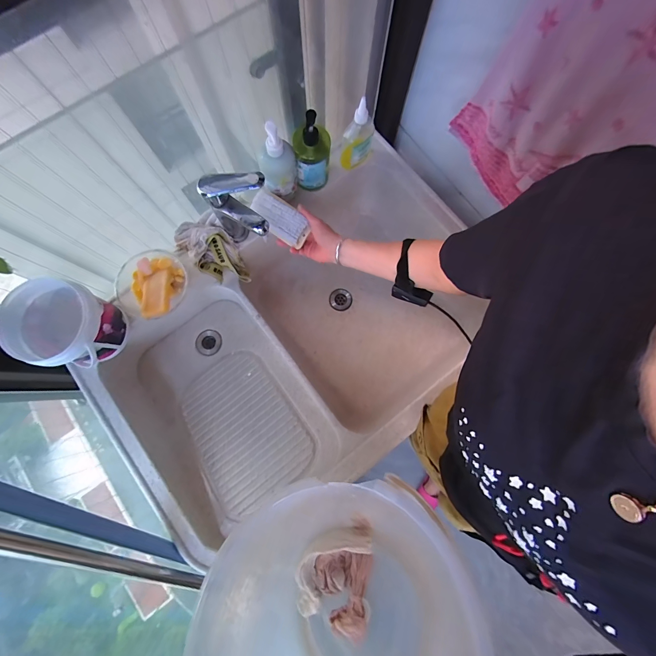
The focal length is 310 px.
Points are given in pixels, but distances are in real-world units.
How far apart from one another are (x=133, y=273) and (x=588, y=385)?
0.731 meters

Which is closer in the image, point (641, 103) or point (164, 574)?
point (641, 103)

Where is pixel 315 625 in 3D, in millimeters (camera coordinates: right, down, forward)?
(-20, 490, 510)

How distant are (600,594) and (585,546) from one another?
0.123 feet

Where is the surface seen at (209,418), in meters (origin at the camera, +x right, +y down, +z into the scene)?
(-0.268, 0.205, 0.702)

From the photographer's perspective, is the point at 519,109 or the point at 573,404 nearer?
the point at 573,404

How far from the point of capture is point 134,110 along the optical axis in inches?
22.95

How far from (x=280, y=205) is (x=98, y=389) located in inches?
20.57

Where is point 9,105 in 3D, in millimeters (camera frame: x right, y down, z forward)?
(-493, -344, 479)

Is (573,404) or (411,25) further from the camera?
(411,25)

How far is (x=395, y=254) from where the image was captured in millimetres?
527

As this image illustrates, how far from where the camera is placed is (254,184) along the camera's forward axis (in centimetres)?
53.7

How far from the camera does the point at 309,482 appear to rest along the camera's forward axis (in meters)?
0.608

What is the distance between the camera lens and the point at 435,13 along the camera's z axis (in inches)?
20.83

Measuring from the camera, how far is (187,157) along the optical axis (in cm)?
72.4

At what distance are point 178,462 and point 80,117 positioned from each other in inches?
26.28

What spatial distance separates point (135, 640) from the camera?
0.614 m

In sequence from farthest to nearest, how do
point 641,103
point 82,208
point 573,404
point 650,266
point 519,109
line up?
point 82,208 → point 519,109 → point 641,103 → point 573,404 → point 650,266

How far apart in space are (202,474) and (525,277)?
0.683m

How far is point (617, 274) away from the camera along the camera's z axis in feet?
0.596

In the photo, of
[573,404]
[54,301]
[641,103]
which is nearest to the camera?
[573,404]

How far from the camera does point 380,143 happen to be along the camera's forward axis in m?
0.712

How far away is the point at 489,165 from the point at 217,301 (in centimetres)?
65.0
